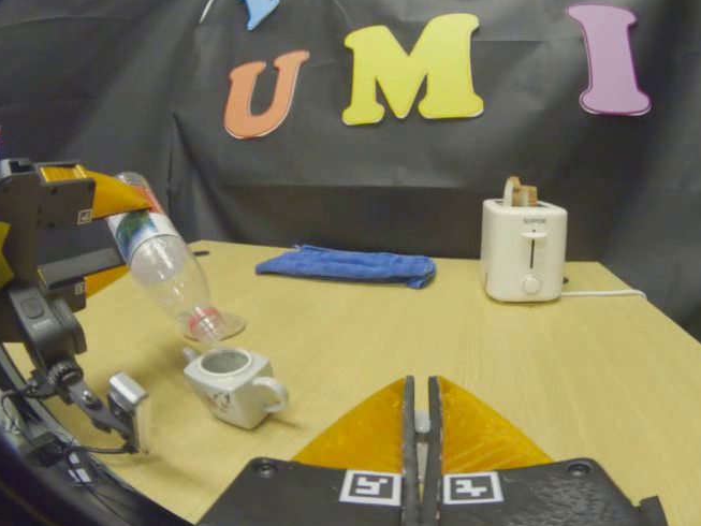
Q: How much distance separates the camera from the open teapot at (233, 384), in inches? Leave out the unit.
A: 9.0
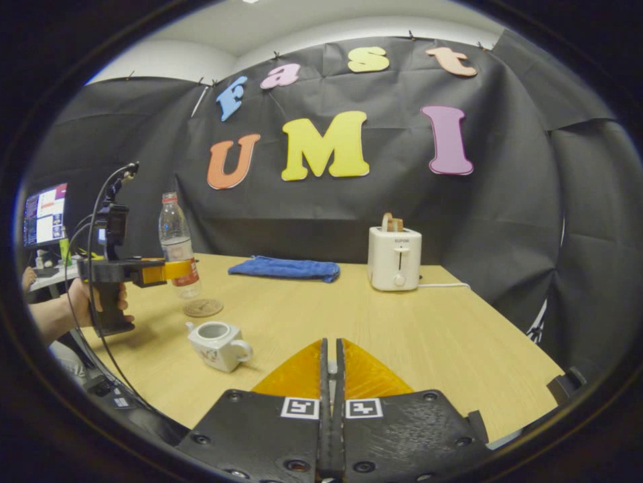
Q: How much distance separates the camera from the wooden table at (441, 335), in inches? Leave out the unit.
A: 10.9
